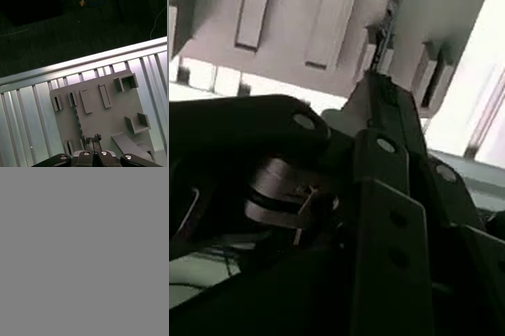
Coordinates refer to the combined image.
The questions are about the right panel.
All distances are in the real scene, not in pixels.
distance between the spot at pixel x=244, y=28 and the spot at pixel x=169, y=127: 23.1 cm
the spot at pixel x=317, y=41 vs the spot at pixel x=369, y=200 farther: The spot at pixel x=317, y=41
3D distance between the spot at pixel x=317, y=41 and the spot at pixel x=182, y=150: 23.6 cm
sensor-to-spot at pixel x=228, y=128 distance: 10.4 cm
which farther the spot at pixel x=169, y=127 vs the spot at pixel x=351, y=48: The spot at pixel x=351, y=48
